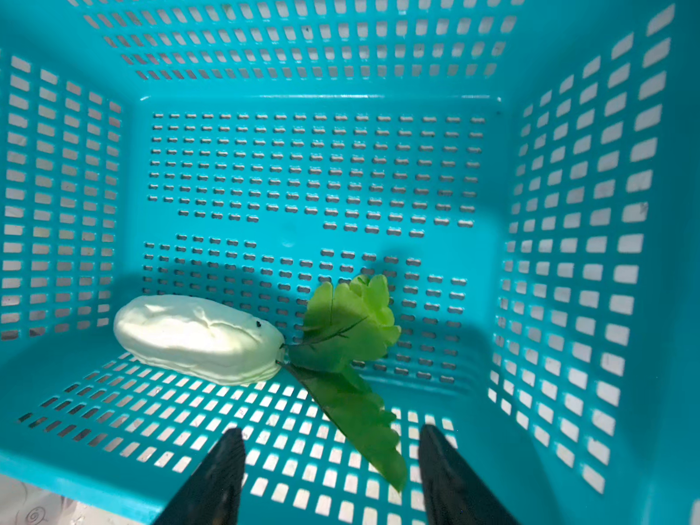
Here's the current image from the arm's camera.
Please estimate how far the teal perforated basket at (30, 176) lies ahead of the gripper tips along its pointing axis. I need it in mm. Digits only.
141
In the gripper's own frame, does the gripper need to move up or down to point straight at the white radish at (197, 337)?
down
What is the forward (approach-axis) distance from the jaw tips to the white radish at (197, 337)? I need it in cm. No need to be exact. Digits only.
10
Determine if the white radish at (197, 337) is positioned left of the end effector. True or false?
True.
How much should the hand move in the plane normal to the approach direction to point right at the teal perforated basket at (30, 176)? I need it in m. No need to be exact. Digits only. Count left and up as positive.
(0.19, 0.05)
